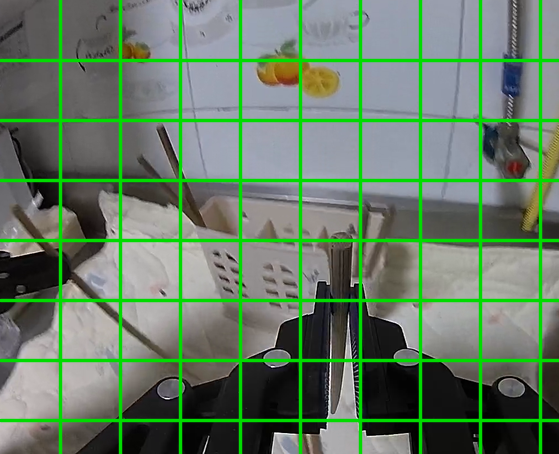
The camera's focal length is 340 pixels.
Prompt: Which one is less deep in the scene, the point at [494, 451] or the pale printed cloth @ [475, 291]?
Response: The point at [494, 451].

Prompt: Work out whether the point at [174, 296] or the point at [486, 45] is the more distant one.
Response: The point at [174, 296].

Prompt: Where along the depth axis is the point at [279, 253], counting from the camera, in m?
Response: 0.31 metres.

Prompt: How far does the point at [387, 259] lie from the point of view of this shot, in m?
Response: 0.41 metres.

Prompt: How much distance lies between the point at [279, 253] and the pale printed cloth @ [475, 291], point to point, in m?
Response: 0.27 metres.

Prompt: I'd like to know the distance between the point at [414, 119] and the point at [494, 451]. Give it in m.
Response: 0.36 metres.

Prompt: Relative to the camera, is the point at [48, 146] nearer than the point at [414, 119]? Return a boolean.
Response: False

